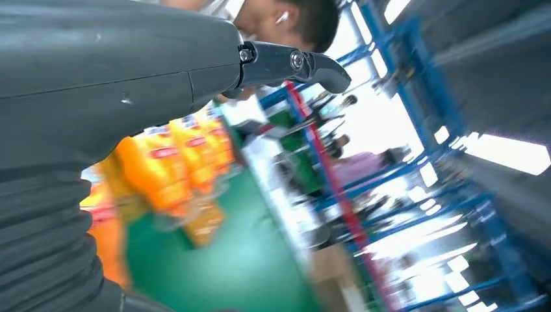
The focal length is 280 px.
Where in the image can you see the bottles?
[175,166]

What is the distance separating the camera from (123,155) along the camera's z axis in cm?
39.1
